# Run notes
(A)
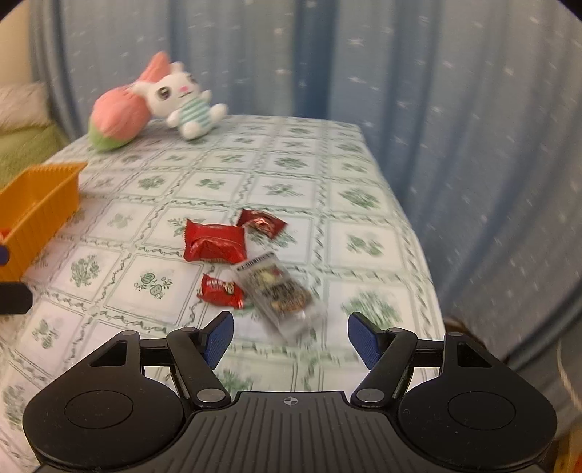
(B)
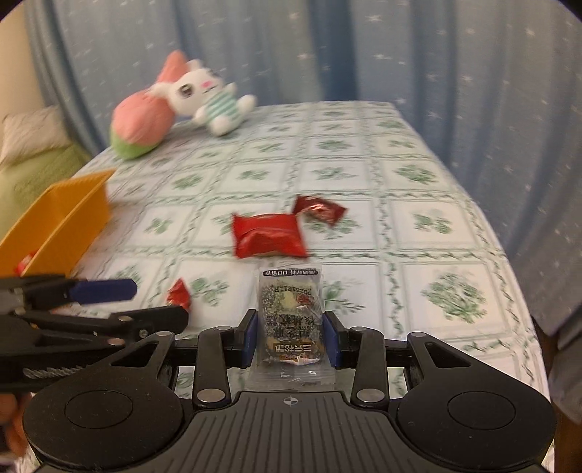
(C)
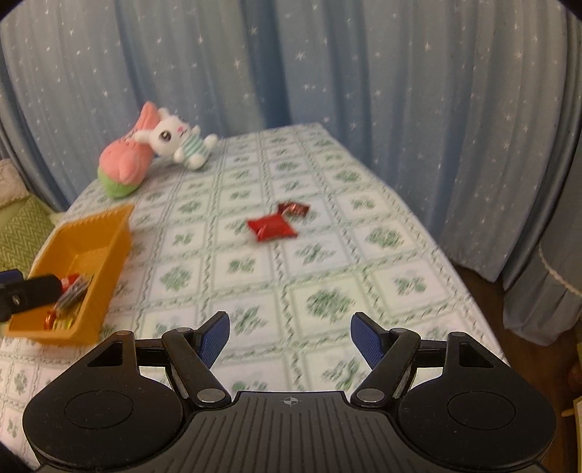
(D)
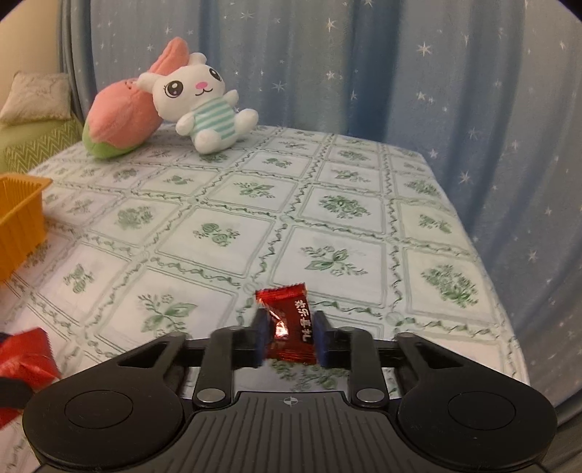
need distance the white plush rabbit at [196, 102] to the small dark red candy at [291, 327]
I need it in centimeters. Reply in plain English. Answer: Straight-line distance, the white plush rabbit at [196, 102] to the small dark red candy at [291, 327]: 35cm.
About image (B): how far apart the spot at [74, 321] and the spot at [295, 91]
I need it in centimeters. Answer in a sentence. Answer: The segment joining the spot at [74, 321] and the spot at [295, 91] has a length of 66cm.
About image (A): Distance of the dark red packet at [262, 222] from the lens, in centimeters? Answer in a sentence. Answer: The estimated depth of the dark red packet at [262, 222] from the camera is 28cm.
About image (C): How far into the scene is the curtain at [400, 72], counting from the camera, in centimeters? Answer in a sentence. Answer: The distance between the lens and the curtain at [400, 72] is 64cm.
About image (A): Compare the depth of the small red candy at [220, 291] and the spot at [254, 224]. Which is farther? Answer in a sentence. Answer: Between the spot at [254, 224] and the small red candy at [220, 291], the one that lies farther from the camera is the spot at [254, 224].
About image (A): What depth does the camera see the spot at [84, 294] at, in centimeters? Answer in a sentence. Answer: From the lens, the spot at [84, 294] is about 22cm away.
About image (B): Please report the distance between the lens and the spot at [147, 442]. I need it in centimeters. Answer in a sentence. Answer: The range from the camera to the spot at [147, 442] is 4cm.
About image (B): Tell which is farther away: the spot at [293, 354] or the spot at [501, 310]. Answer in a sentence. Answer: Comparing the spot at [501, 310] and the spot at [293, 354], the more distant object is the spot at [501, 310].
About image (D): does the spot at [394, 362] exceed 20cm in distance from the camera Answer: no
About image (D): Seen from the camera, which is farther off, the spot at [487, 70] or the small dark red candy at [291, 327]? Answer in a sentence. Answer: When the spot at [487, 70] and the small dark red candy at [291, 327] are compared by camera distance, the farther is the spot at [487, 70].
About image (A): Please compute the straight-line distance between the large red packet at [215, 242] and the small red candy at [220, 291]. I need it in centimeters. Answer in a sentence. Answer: Measured in 3D, the distance from the large red packet at [215, 242] to the small red candy at [220, 291] is 5cm.
